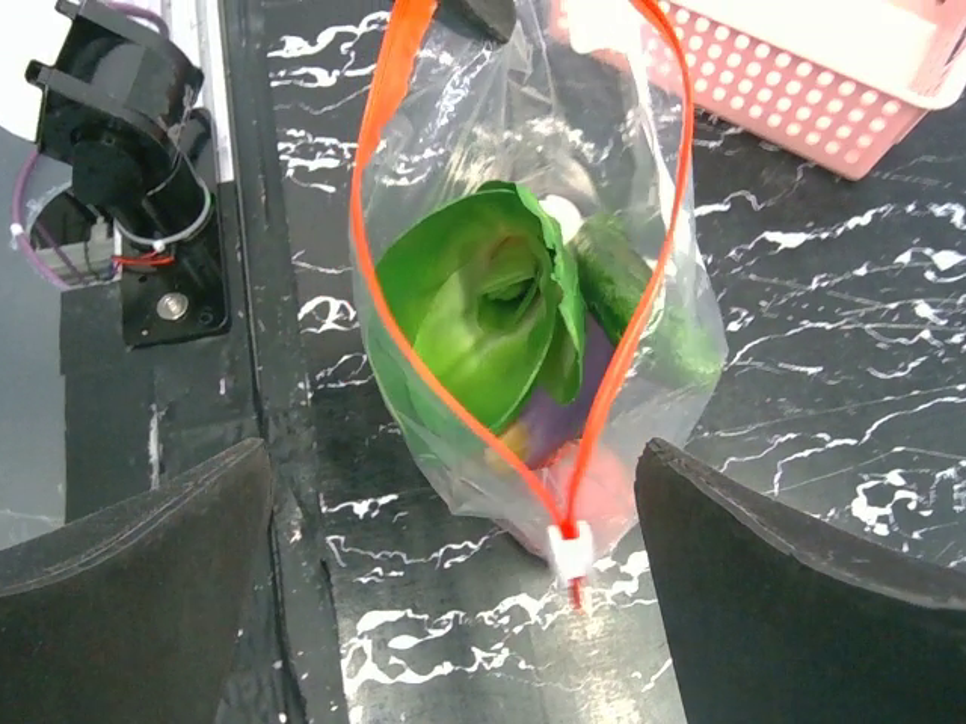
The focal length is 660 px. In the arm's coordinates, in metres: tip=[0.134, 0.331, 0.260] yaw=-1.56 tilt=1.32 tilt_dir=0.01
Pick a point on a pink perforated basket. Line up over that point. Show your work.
Pink perforated basket: at (799, 79)
Spot straight below the gripper: (443, 588)
Gap right in the picture ≈ 0.239 m
Gap up in the picture ≈ 0.312 m
Picture right, in the arm's axes = (cos(yaw), sin(yaw)) = (cos(-1.56), sin(-1.56)) = (0.011, -1.000)
Picture up, in the arm's axes = (-sin(yaw), cos(yaw)) = (1.000, 0.011)
Move = gap right × picture right + gap up × picture up = 0.239 × (0.011, -1.000) + 0.312 × (1.000, 0.011) = (0.315, -0.236) m
Goal = tip + move = (0.134, 0.331) + (0.315, -0.236) = (0.449, 0.095) m
Distance to move = √(0.315² + (-0.236)²) = 0.394 m
Lined up already (within 0.02 m)? 0.394 ≥ 0.02, so no
